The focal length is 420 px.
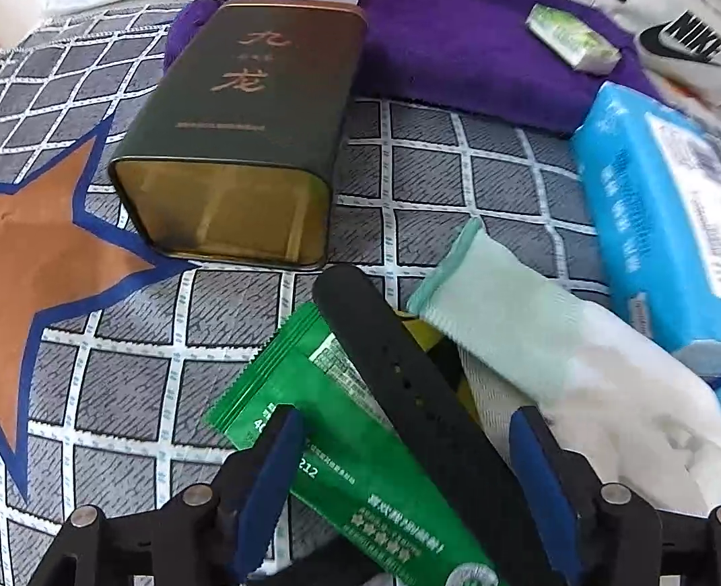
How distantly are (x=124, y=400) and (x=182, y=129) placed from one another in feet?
0.325

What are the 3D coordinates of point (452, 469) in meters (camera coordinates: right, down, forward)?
(0.024, 0.049, 0.105)

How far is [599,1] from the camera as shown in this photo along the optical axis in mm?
292

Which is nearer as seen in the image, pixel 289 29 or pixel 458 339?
pixel 458 339

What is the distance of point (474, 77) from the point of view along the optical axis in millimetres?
202

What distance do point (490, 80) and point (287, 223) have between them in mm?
148

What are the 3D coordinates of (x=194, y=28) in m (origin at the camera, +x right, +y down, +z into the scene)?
(-0.097, -0.147, 0.184)

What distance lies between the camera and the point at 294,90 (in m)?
0.131

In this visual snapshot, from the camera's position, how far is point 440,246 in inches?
7.23

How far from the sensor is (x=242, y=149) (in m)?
0.117

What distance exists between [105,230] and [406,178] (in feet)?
0.491

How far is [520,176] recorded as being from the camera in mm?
210

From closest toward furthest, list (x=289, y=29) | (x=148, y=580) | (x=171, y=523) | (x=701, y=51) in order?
(x=171, y=523)
(x=148, y=580)
(x=289, y=29)
(x=701, y=51)

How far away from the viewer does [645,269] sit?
0.508 ft

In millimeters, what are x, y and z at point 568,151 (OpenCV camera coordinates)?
(131, -92, 231)

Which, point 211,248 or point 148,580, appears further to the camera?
point 211,248

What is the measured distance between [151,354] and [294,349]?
0.063 meters

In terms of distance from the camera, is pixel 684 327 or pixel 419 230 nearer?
pixel 684 327

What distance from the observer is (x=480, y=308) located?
13.5 centimetres

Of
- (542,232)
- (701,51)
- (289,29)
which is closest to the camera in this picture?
(289,29)

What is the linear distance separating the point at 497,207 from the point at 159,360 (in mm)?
174

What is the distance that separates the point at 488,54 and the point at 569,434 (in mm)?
269

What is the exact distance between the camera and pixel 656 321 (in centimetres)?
14.5
